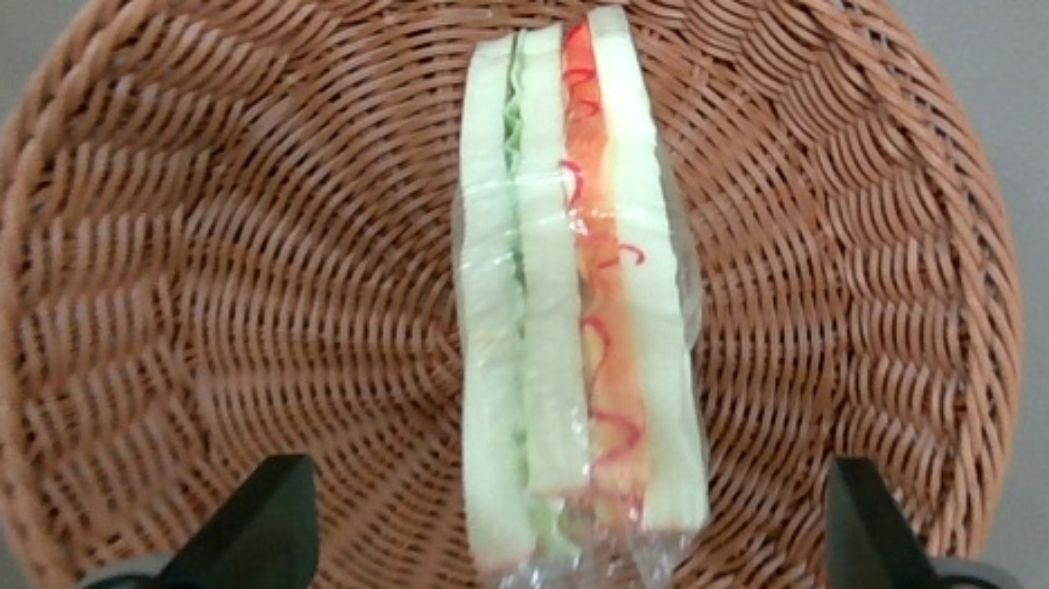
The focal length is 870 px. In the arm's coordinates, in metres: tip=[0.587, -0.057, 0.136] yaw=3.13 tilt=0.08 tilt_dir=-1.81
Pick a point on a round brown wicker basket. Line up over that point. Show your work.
Round brown wicker basket: pixel (214, 204)
Where the gripper would land: (579, 458)
Offset right in the picture ≈ -0.121 m
Offset up in the picture ≈ 0.040 m
Picture right, in the arm's axes = (cos(yaw), sin(yaw)) = (cos(3.13), sin(3.13)) = (-1.000, 0.012)
Picture up, in the arm's axes = (-sin(yaw), cos(yaw)) = (-0.012, -1.000)
Move = offset right × picture right + offset up × picture up = -0.121 × (-1.000, 0.012) + 0.040 × (-0.012, -1.000) = (0.121, -0.041) m
New position = tip + move = (0.587, -0.057) + (0.121, -0.041) = (0.708, -0.098) m
Length of the move = √(0.121² + (-0.041)²) = 0.128 m
Lined up before the move (within 0.02 m)? 0.128 ≥ 0.02, so no
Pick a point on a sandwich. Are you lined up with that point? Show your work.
Sandwich: pixel (574, 316)
Where the gripper would land: (579, 458)
Offset right in the picture ≈ -0.001 m
Offset up in the picture ≈ 0.024 m
Picture right, in the arm's axes = (cos(yaw), sin(yaw)) = (cos(3.13), sin(3.13)) = (-1.000, 0.012)
Picture up, in the arm's axes = (-sin(yaw), cos(yaw)) = (-0.012, -1.000)
Move = offset right × picture right + offset up × picture up = -0.001 × (-1.000, 0.012) + 0.024 × (-0.012, -1.000) = (0.001, -0.024) m
New position = tip + move = (0.587, -0.057) + (0.001, -0.024) = (0.588, -0.081) m
Length of the move = √(0.001² + (-0.024)²) = 0.024 m
Lined up (within 0.02 m)? 0.024 ≥ 0.02, so no
